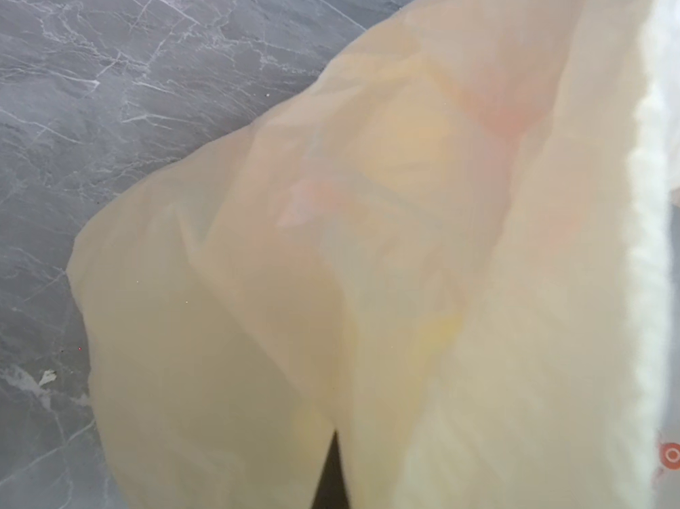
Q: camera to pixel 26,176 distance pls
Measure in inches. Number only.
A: 10.1
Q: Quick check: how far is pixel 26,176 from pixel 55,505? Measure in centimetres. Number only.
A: 15.6
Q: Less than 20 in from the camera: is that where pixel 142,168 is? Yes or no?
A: Yes.
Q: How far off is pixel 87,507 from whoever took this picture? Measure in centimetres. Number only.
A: 23.9
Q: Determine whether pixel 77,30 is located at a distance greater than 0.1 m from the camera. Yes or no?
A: Yes.
